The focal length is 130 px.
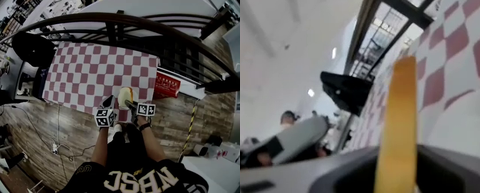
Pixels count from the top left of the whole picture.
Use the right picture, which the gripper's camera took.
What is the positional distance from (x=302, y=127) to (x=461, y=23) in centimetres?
35.1

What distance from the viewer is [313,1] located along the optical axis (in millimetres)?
4169

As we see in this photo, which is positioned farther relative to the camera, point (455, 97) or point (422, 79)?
point (422, 79)

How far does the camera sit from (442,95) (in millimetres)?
203

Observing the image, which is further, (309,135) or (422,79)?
(422,79)

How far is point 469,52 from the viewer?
0.548 feet

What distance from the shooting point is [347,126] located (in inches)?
59.75

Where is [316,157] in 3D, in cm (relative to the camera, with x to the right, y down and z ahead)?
(-6.1, 8.0, 17.8)

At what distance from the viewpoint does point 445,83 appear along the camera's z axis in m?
0.207

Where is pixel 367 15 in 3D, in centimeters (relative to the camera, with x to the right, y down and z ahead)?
(2.0, -39.4, 58.8)

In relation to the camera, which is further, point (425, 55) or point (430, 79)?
point (425, 55)

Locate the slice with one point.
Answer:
(399, 133)

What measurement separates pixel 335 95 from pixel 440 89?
3.072 feet

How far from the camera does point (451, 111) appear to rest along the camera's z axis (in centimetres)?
15.9

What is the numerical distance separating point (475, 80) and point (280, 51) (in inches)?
200.39

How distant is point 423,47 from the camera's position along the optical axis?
0.364m

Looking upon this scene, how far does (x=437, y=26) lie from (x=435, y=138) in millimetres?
348

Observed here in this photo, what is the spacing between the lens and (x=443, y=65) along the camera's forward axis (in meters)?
0.231
